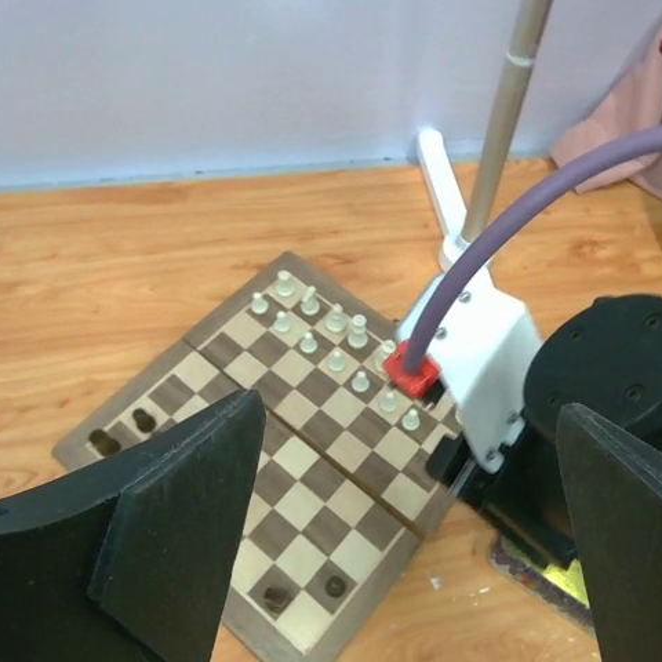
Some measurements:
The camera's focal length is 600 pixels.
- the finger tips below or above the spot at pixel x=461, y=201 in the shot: below
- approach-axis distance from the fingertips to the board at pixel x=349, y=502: 13.0 cm
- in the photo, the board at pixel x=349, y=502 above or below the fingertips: below
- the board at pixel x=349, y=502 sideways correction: left by 5.2 cm
